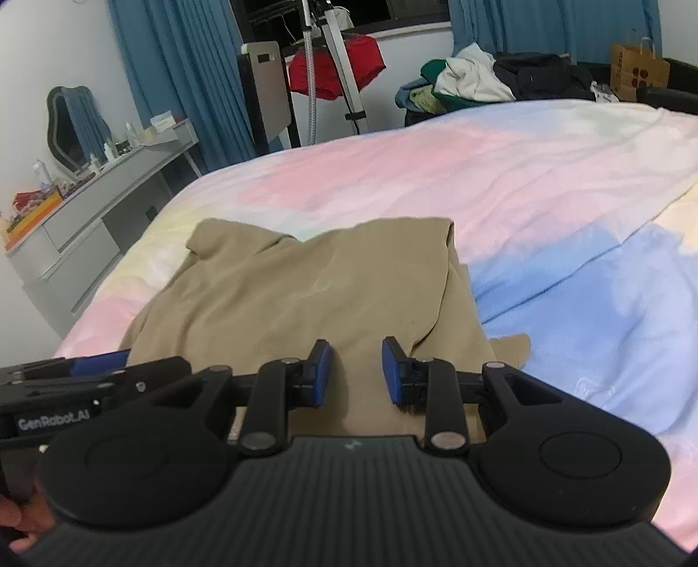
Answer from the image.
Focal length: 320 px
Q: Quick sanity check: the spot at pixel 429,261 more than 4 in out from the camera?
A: Yep
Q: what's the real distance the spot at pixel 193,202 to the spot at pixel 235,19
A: ~1551 mm
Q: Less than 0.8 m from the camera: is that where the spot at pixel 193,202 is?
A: Yep
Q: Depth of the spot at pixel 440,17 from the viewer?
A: ~1204 mm
